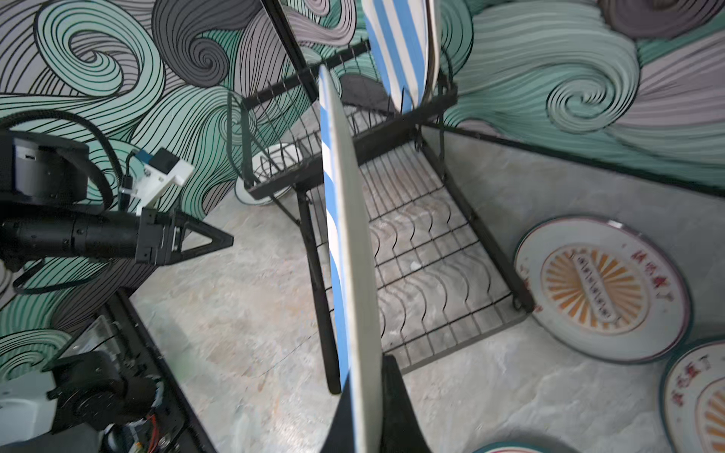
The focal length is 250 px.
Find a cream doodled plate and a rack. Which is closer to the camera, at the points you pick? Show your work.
Cream doodled plate: at (608, 288), depth ~ 35.7 cm
Rack: at (454, 295), depth ~ 40.7 cm
Comparison: 35.7 < 40.7
Closer to the camera: cream doodled plate
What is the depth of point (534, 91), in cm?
47.2
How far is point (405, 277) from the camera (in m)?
0.441
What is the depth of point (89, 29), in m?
0.460
